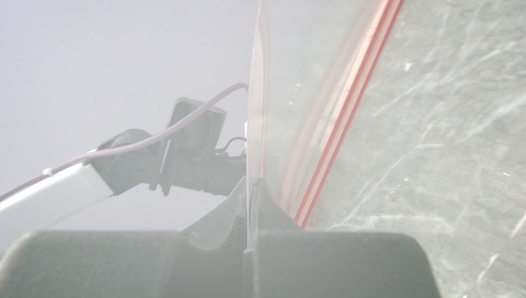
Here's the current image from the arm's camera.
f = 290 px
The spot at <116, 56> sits 58.2 centimetres from the camera.
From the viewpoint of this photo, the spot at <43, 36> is 54.4 centimetres away.
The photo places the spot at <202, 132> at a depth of 37.4 centimetres.
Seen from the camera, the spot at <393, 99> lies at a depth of 34.2 centimetres.
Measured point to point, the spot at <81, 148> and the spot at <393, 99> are 62.7 centimetres apart.
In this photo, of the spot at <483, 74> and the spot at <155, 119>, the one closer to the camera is the spot at <483, 74>.
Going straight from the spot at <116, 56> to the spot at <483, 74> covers 60.6 centimetres.
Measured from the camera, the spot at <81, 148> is 63.2 centimetres away.
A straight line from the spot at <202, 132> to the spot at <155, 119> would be 31.7 centimetres long.
